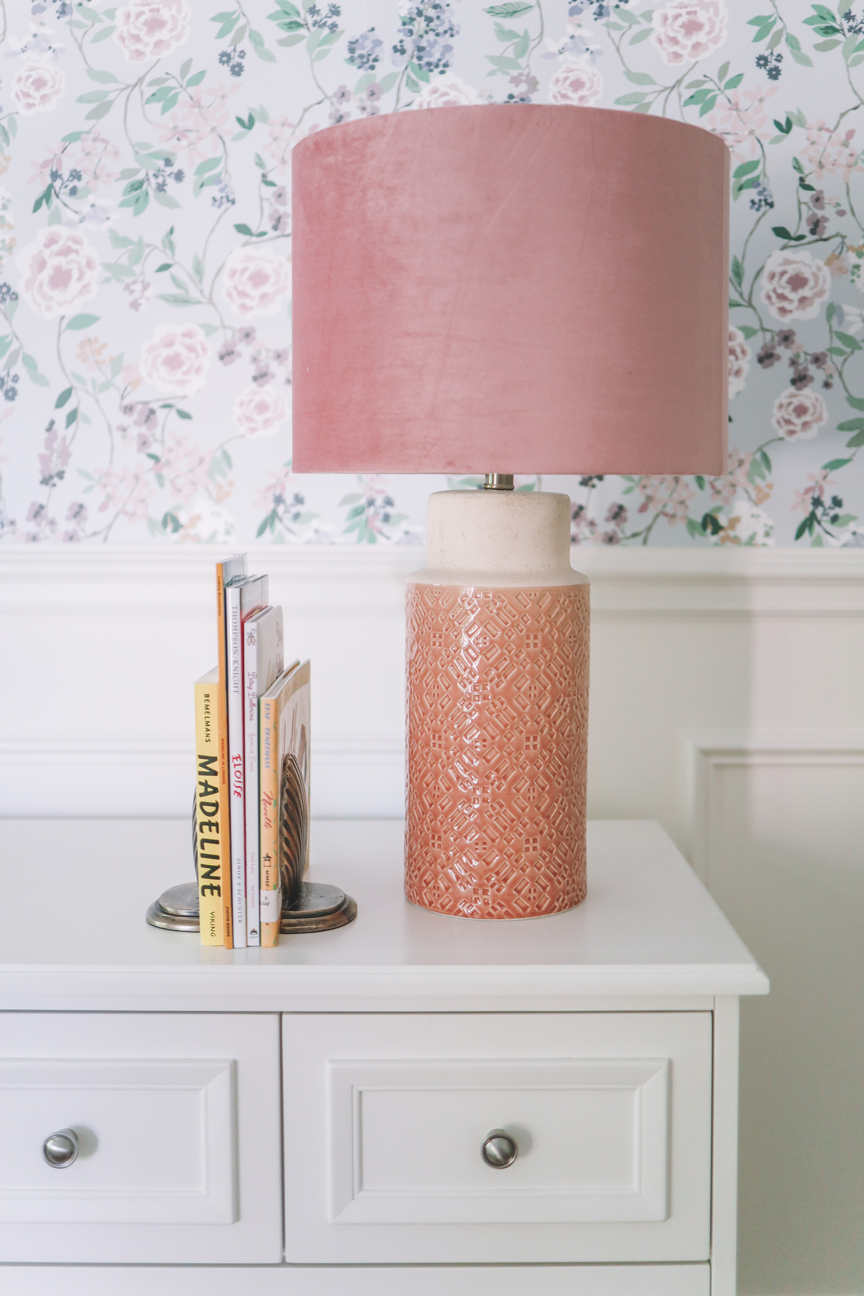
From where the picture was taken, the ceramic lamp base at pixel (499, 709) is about 1.23m away.
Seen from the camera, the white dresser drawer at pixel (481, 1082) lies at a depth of 1.17m.
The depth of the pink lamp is 1.10m.
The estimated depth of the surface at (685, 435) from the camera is 1.16m.
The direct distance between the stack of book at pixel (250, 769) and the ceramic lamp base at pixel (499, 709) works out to 0.20m.
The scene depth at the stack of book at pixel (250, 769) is 1.22m.
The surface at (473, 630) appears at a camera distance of 1.23m.
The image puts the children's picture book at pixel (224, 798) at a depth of 1.22m.
